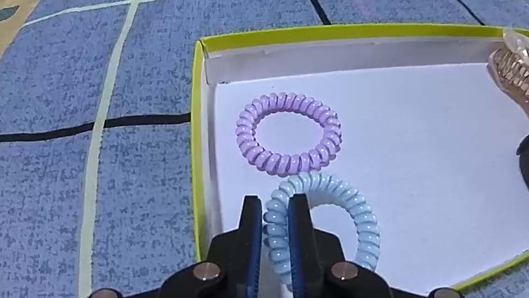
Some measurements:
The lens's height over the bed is 140 mm.
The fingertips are 19 mm off the bed.
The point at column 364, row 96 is 0 mm above the bed.
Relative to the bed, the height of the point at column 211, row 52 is 24 mm.
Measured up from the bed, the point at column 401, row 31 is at 27 mm.
